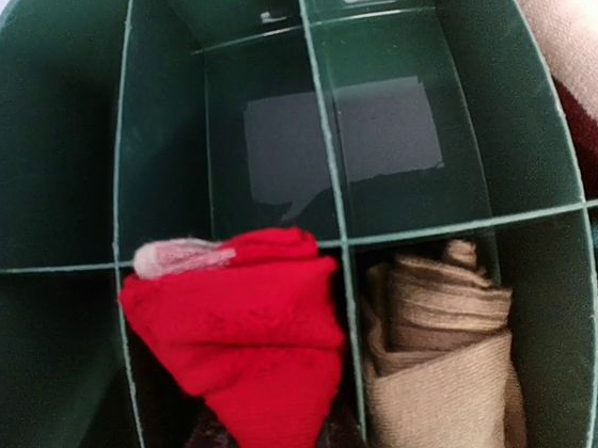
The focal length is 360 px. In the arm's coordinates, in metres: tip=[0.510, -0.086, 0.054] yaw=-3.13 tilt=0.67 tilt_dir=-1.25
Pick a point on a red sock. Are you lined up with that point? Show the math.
Red sock: pixel (246, 333)
Where the gripper would land if lowered straight down: (276, 385)
Offset right in the image ≈ 0.000 m
Offset up in the image ≈ 0.021 m
Image right, in the arm's axes = (cos(yaw), sin(yaw)) = (cos(-3.13), sin(-3.13)) = (-1.000, -0.012)
Image up, in the arm's axes = (-sin(yaw), cos(yaw)) = (0.012, -1.000)
Move = offset right * image right + offset up * image up = 0.000 * (-1.000, -0.012) + 0.021 * (0.012, -1.000) = (0.000, -0.021) m
New position = tip + move = (0.510, -0.086) + (0.000, -0.021) = (0.510, -0.107) m
Distance to move = sqrt(0.000^2 + (-0.021)^2) = 0.021 m
Lined up (within 0.02 m)? 0.021 >= 0.02, so no
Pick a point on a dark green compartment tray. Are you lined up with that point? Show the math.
Dark green compartment tray: pixel (347, 90)
Where the gripper would land if lowered straight down: (276, 385)
Offset right in the image ≈ 0.021 m
Offset up in the image ≈ 0.113 m
Image right, in the arm's axes = (cos(yaw), sin(yaw)) = (cos(-3.13), sin(-3.13)) = (-1.000, -0.012)
Image up, in the arm's axes = (-sin(yaw), cos(yaw)) = (0.012, -1.000)
Move = offset right * image right + offset up * image up = 0.021 * (-1.000, -0.012) + 0.113 * (0.012, -1.000) = (-0.020, -0.113) m
New position = tip + move = (0.510, -0.086) + (-0.020, -0.113) = (0.490, -0.199) m
Distance to move = sqrt((-0.020)^2 + (-0.113)^2) = 0.115 m
Lined up (within 0.02 m)? 0.115 >= 0.02, so no
